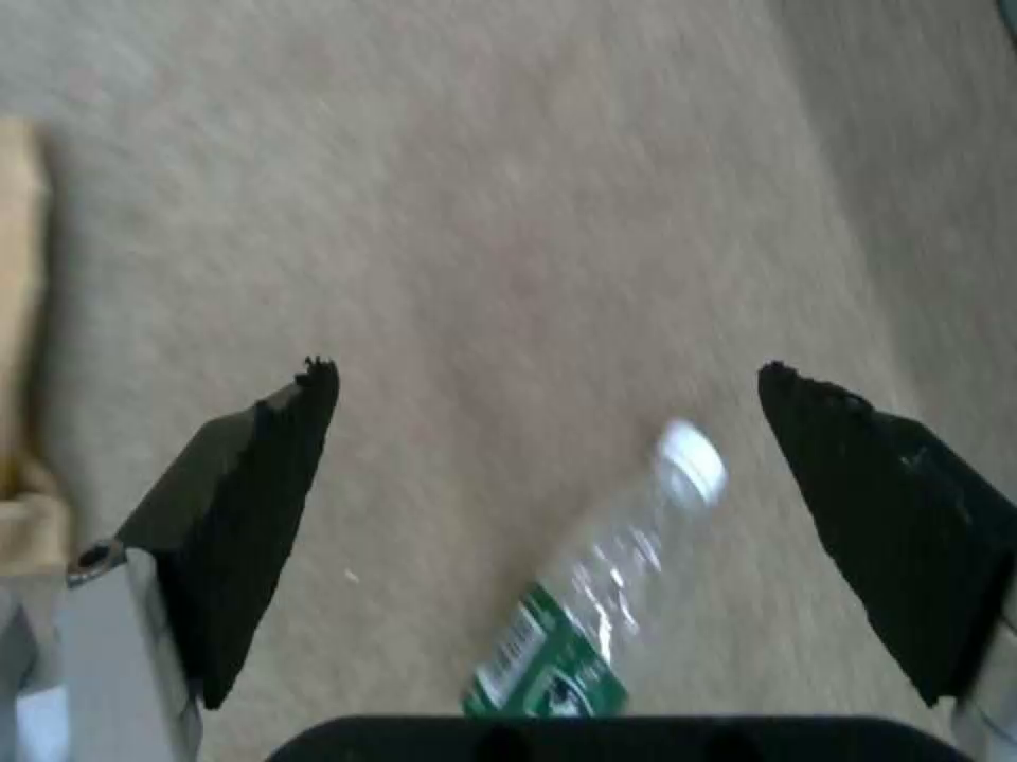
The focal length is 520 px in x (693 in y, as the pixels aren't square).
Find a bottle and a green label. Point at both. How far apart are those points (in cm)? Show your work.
Bottle: pixel (570, 649), depth ≈ 22.7 cm
Green label: pixel (546, 670), depth ≈ 22.4 cm
Offset across the image ≈ 1.2 cm
Depth offset = 22.7 - 22.4 = 0.3 cm
Straight-line distance = √(offset across the image² + depth offset²) = √(1.2² + 0.3²) = 1.2 cm
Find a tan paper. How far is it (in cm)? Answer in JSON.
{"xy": [33, 509], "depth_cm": 26.2}
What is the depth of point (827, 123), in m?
0.288
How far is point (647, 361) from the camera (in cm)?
28.1
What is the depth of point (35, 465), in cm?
26.8
